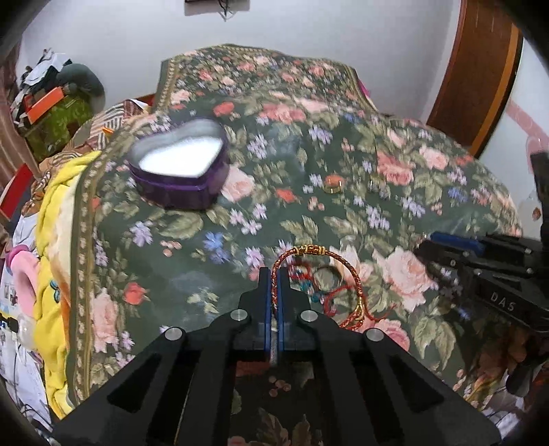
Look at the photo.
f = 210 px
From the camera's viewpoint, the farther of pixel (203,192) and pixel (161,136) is pixel (161,136).
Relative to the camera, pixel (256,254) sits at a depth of 14.5 centimeters.
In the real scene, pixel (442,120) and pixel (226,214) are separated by 226.0 centimeters, point to point.
